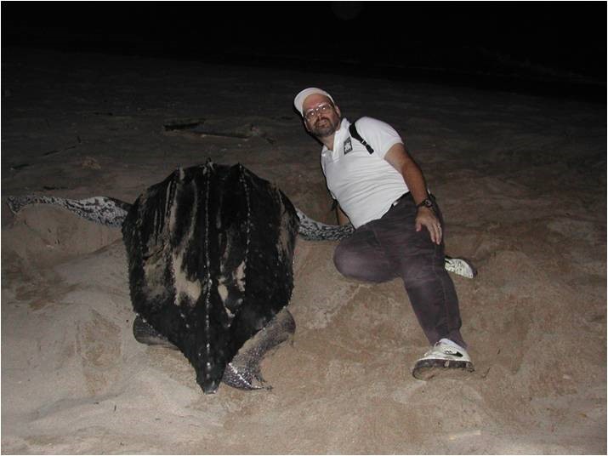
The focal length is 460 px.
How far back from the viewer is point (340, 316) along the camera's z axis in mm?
2482

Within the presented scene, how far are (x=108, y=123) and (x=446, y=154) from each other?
3.57 metres

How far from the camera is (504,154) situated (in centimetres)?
463

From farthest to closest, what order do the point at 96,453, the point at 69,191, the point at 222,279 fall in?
1. the point at 69,191
2. the point at 222,279
3. the point at 96,453

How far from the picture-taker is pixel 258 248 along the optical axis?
233cm

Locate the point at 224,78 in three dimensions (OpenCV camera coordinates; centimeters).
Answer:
(-136, -257, 798)

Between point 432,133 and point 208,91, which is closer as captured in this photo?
point 432,133

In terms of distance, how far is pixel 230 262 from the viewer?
2162 millimetres

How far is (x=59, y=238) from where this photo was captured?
3.15 m

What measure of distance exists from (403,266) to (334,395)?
0.81 meters

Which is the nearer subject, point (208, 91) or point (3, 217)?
point (3, 217)

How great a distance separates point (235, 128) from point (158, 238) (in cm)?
290

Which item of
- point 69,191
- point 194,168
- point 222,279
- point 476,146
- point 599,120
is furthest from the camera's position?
point 599,120

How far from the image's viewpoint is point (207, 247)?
215cm

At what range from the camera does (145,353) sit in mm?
2184

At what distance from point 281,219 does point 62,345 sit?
1.29 m

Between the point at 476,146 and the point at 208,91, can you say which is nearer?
the point at 476,146

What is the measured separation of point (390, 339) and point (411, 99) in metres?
5.37

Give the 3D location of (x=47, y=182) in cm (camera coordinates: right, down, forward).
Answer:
(-203, -36, 365)

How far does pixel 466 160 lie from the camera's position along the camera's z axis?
4.43 meters

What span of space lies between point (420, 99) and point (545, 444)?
5.97m

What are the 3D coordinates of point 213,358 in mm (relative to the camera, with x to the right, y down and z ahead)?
(-362, 524, 1860)

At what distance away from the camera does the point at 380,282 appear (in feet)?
8.81
